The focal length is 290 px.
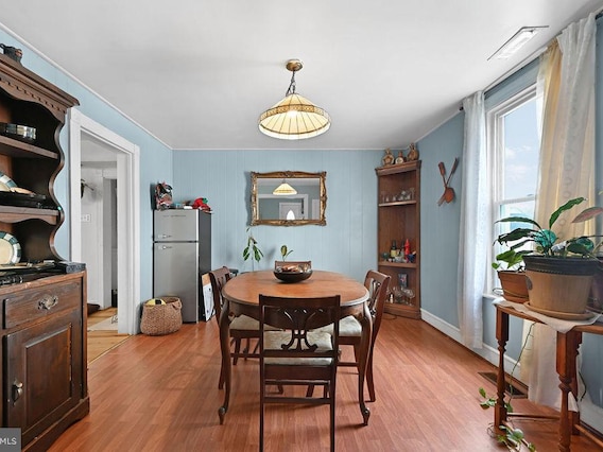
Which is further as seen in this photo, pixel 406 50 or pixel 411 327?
pixel 411 327

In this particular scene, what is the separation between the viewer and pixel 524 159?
2497mm

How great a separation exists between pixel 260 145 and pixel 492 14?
118 inches

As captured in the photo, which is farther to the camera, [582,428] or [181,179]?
[181,179]

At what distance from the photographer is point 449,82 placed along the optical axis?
255 cm

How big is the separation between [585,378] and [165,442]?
249 cm

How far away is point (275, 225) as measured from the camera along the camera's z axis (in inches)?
172

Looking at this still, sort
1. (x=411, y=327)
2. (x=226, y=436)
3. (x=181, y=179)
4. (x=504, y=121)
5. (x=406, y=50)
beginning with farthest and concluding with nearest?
(x=181, y=179)
(x=411, y=327)
(x=504, y=121)
(x=406, y=50)
(x=226, y=436)

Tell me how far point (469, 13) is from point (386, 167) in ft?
8.55

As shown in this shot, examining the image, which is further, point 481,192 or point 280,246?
point 280,246

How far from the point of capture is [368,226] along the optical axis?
14.6 feet

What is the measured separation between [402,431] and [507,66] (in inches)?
106

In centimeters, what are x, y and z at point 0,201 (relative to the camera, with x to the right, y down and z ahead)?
(-164, -14, 152)

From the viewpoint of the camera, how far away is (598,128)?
1818 mm

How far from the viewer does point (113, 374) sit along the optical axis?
2.35 metres

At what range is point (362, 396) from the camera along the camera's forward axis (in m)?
1.81

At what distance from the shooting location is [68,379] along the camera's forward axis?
5.40 ft

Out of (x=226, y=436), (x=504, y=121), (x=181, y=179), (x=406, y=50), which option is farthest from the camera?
(x=181, y=179)

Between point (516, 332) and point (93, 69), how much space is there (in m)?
3.87

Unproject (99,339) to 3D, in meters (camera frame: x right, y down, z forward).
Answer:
(-2.22, 1.24, 3.11)

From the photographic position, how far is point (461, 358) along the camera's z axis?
9.16 feet

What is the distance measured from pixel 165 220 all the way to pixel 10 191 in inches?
82.5

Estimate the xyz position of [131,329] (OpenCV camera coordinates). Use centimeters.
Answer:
(-192, 116, 320)
